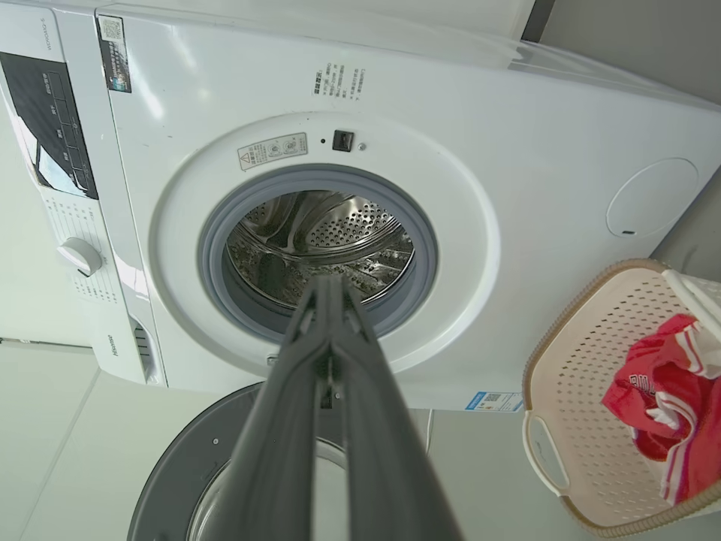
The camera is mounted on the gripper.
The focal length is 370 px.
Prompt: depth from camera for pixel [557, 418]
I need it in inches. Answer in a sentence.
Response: Looking through the camera, pixel [557, 418] is about 22.9 inches away.

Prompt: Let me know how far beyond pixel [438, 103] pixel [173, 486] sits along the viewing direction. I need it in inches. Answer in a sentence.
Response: The depth of pixel [173, 486] exceeds that of pixel [438, 103] by 5.7 inches.

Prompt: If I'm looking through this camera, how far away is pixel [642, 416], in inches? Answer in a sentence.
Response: The distance between the lens and pixel [642, 416] is 19.5 inches.

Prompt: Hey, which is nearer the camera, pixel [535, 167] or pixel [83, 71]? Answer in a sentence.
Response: In the comparison between pixel [535, 167] and pixel [83, 71], the closer to the camera is pixel [83, 71].

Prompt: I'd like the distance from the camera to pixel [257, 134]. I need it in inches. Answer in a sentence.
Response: From the viewpoint of this photo, pixel [257, 134] is 16.0 inches away.

